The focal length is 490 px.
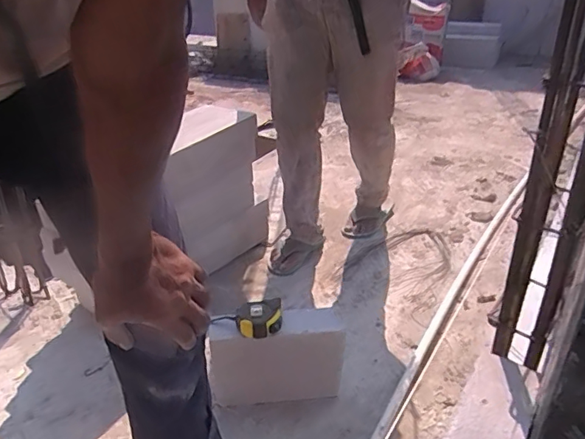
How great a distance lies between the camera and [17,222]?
52.44 inches

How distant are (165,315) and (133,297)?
1.60 inches

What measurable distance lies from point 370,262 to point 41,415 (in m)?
0.950

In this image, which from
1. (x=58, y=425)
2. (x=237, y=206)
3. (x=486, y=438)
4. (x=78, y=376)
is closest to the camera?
(x=486, y=438)

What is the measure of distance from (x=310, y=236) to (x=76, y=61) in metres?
1.188

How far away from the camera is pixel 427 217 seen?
1.692m

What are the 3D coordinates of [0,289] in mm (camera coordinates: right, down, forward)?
(-800, 192, 1334)

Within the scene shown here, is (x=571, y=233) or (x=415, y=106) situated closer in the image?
(x=571, y=233)

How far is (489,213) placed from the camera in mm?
1736

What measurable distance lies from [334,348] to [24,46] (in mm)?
832

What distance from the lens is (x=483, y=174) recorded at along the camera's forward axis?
6.601 feet

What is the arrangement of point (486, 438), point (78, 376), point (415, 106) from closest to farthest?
point (486, 438) < point (78, 376) < point (415, 106)

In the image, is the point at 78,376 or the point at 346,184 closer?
the point at 78,376

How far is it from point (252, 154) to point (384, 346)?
0.666 metres

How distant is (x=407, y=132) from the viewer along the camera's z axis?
2.523m

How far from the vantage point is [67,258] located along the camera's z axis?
45.40 inches

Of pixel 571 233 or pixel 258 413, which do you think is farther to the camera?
pixel 258 413

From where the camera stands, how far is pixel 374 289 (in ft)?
4.615

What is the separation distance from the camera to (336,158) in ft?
7.008

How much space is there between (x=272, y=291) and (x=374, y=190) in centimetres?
50.5

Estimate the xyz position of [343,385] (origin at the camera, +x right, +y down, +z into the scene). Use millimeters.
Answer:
(115, 376, 1101)

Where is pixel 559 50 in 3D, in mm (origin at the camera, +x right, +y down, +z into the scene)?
(264, -167, 482)

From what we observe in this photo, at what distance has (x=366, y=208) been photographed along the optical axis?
64.42 inches
